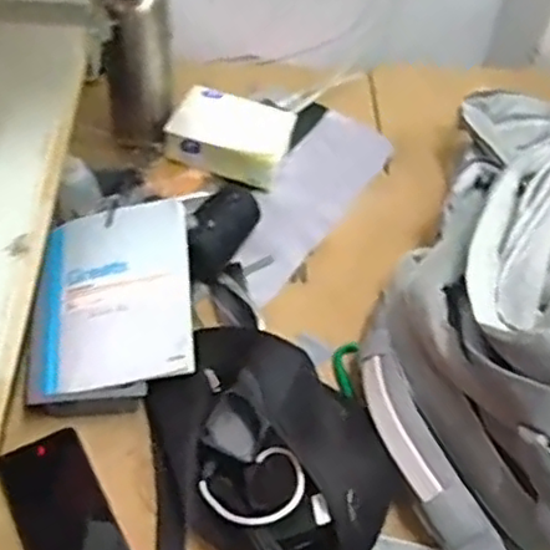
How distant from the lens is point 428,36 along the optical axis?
1225mm

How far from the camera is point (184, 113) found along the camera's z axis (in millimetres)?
887

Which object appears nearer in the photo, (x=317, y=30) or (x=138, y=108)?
(x=138, y=108)

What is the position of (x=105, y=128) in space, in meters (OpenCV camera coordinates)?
(-0.216, -0.186, 0.969)

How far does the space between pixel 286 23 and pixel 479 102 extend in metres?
0.42

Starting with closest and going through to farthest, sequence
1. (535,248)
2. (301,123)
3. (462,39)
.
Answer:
1. (535,248)
2. (301,123)
3. (462,39)

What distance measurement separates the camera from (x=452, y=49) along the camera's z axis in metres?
1.23

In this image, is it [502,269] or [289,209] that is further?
[289,209]

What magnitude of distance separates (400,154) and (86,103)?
1.317ft

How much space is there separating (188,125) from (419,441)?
17.66 inches

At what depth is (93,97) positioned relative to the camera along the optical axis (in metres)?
0.97

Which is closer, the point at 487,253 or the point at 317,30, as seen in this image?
the point at 487,253

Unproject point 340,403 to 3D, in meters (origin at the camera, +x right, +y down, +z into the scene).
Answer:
(0.062, 0.123, 0.730)

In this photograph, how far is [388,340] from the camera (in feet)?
2.40

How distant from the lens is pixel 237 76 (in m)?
1.06

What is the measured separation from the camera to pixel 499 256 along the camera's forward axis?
0.67 m

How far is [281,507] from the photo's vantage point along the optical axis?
620 millimetres

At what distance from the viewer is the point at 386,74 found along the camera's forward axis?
1.05 m

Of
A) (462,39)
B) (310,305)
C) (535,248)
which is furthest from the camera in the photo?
(462,39)

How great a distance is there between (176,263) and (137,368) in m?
0.12

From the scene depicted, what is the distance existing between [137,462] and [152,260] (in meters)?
0.19

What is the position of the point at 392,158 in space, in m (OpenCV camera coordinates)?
(0.149, -0.148, 0.973)

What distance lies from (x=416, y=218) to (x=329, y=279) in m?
0.14
